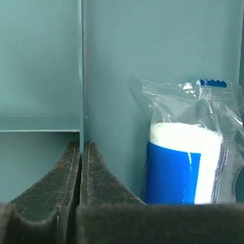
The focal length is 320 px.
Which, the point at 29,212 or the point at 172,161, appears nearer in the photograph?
the point at 29,212

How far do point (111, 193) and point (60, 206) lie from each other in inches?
0.61

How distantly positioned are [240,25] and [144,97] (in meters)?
0.053

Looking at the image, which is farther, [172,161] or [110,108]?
[110,108]

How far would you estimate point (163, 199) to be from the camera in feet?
0.415

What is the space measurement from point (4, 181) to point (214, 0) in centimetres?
12.6

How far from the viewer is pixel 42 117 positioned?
140 mm

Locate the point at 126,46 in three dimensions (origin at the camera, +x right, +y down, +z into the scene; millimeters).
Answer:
(2, -33, 139)

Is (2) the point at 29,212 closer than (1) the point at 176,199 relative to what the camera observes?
Yes

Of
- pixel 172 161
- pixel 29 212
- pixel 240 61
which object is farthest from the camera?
pixel 240 61

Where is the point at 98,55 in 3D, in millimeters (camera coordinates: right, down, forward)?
(-10, -29, 138)

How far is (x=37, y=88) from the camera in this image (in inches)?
5.53

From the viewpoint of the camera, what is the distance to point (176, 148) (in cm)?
12.2

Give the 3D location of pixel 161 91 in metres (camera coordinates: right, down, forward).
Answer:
(0.016, -0.012, 0.133)

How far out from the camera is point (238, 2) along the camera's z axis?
139 millimetres

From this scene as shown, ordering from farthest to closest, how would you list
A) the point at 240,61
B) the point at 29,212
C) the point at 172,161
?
the point at 240,61 > the point at 172,161 > the point at 29,212

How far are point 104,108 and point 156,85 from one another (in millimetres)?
26

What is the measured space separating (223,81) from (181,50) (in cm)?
2.3

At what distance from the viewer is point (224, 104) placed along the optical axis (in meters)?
0.132

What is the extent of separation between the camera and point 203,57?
0.468 ft

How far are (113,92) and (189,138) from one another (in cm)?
4.0

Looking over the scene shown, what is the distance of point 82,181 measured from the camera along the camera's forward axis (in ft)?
0.312

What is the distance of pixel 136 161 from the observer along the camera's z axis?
0.150m
